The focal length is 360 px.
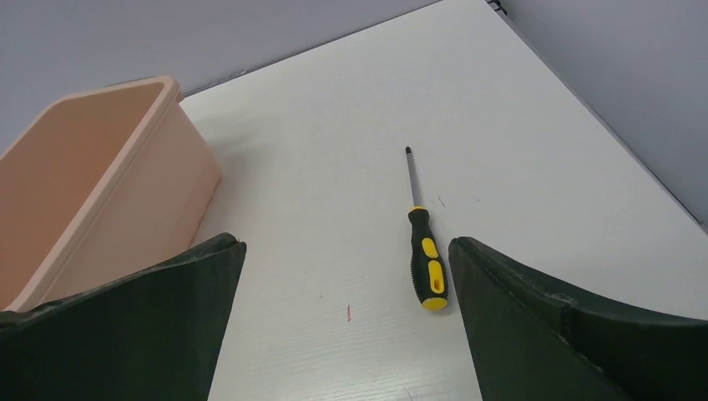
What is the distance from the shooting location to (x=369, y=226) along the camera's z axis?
378mm

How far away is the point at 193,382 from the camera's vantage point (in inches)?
4.11

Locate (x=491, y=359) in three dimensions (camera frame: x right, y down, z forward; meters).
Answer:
(0.042, 0.048, 0.107)

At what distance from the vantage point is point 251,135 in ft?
1.746

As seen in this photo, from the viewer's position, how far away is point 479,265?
0.116 meters

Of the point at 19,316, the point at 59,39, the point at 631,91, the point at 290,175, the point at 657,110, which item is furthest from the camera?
the point at 59,39

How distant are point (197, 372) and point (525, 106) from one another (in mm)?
426

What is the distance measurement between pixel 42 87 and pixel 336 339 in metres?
0.680

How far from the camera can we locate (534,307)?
0.082 meters

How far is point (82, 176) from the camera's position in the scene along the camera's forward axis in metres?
0.481

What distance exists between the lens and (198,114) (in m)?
0.615

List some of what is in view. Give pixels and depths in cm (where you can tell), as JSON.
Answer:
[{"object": "bin", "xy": [108, 166]}, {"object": "screwdriver", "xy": [420, 229], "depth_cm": 33.7}, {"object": "counter", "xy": [333, 151], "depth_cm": 46.1}]

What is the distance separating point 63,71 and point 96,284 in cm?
48.5

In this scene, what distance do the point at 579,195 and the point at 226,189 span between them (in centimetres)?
40.5

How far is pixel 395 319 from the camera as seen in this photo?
1.026 ft

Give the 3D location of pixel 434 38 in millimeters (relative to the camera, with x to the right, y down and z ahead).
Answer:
(127, -243, 545)

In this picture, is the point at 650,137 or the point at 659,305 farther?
the point at 650,137

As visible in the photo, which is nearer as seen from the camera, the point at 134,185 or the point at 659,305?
the point at 659,305
